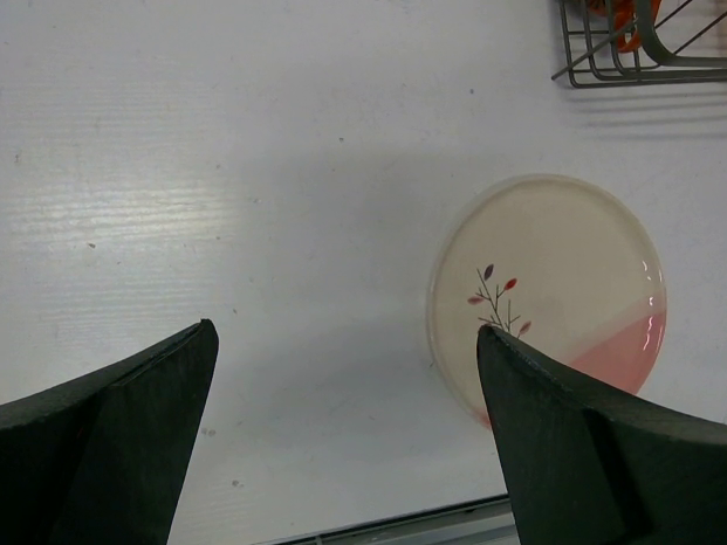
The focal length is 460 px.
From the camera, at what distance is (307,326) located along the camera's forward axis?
0.325 m

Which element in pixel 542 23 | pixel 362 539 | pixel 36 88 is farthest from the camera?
pixel 542 23

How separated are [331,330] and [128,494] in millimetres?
236

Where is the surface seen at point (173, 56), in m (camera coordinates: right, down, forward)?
(-0.127, -0.145, 0.306)

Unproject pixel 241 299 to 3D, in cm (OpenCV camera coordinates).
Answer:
(-8.4, 1.9, 31.5)

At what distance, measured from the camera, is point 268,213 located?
0.319 m

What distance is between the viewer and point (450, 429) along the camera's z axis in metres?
0.349

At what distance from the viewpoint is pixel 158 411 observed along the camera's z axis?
108 mm

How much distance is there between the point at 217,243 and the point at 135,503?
23.1cm

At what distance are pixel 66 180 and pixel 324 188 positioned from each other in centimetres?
16.7

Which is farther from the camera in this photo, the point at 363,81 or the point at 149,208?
the point at 363,81

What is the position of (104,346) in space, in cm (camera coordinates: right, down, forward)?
(-16.8, 4.8, 29.5)

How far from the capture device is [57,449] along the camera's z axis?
73 mm

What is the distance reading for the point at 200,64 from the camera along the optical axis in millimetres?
310

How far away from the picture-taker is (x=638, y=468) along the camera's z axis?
0.202ft

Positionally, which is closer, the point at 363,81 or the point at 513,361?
the point at 513,361

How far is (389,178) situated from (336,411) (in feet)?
0.571

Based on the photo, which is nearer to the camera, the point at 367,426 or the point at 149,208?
the point at 149,208

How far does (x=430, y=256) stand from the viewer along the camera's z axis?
34.6cm

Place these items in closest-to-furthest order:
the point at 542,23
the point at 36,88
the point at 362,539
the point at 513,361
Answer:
the point at 513,361, the point at 36,88, the point at 362,539, the point at 542,23

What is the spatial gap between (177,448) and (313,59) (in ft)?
0.947

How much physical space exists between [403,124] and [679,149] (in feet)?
0.838

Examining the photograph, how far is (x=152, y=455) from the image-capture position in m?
0.105
